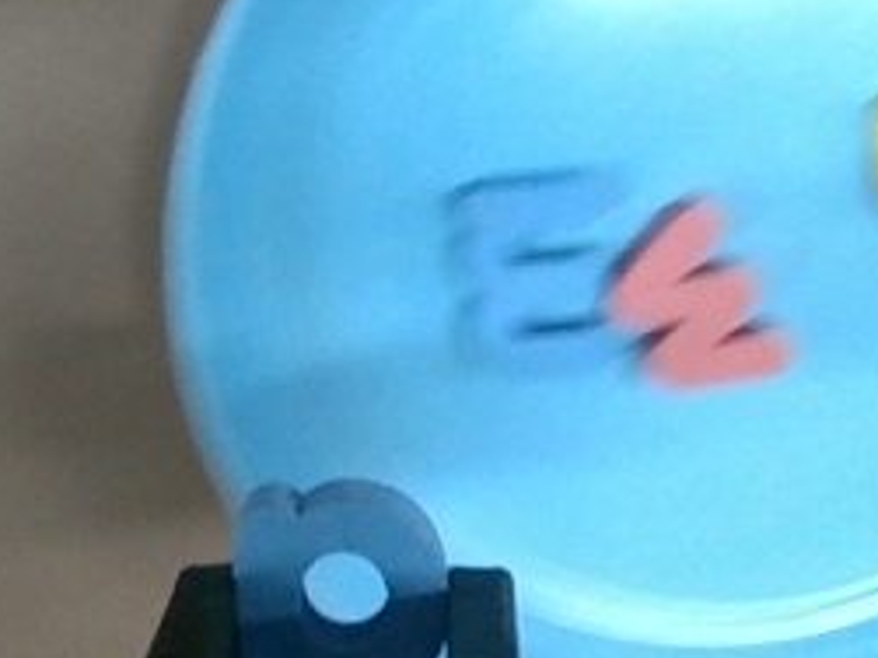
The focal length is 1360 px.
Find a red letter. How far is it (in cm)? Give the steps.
Location: (708, 306)
Edge pixels: (647, 232), (728, 383)
Size in pixels = √((728 − 647)² + (383 − 232)²) = 171 px
Actual size ≈ 3.1 cm
Distance from the camera = focal length × actual size / size in pixels = 1360 × 3.1 / 171 = 24.7 cm
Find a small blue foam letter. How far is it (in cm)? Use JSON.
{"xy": [341, 621], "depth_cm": 14.8}
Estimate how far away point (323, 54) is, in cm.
22.5
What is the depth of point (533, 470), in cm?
24.9
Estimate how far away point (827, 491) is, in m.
0.25
